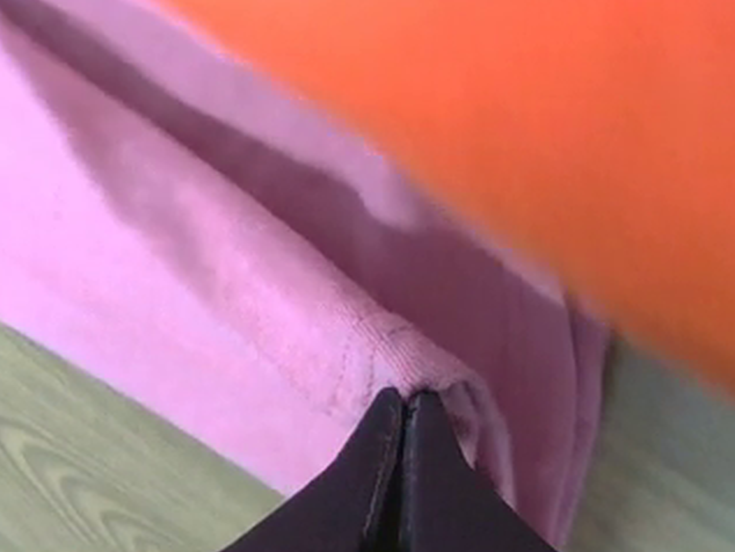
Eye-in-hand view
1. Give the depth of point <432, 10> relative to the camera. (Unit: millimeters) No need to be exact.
192 mm
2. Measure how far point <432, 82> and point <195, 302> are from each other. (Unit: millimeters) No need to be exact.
86 mm
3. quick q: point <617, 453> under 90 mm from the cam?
no
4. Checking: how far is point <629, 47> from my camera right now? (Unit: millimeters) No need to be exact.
170 mm
